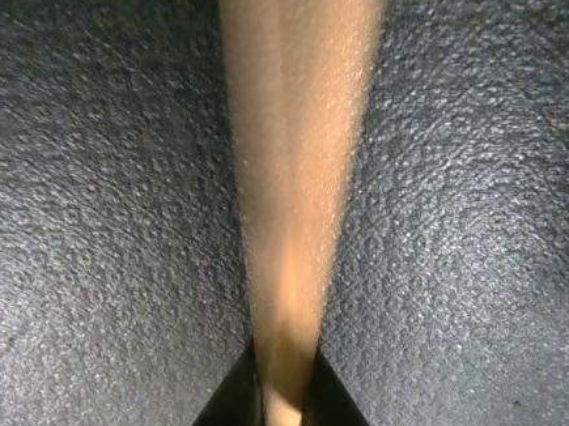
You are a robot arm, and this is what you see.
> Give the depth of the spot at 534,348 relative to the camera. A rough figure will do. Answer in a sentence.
I'd say 98 millimetres.
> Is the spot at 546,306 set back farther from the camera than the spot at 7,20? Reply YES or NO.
YES
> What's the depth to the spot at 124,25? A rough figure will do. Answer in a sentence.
That's 67 millimetres.
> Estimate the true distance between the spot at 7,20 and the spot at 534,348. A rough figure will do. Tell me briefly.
Approximately 124 millimetres.
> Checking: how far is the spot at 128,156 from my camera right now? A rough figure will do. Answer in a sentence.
It's roughly 76 millimetres from the lens.
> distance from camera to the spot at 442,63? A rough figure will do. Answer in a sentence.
The depth is 71 millimetres.
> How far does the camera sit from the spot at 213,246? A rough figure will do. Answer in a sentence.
I'd estimate 85 millimetres.
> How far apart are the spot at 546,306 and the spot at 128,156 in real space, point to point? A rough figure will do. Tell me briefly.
Around 92 millimetres.
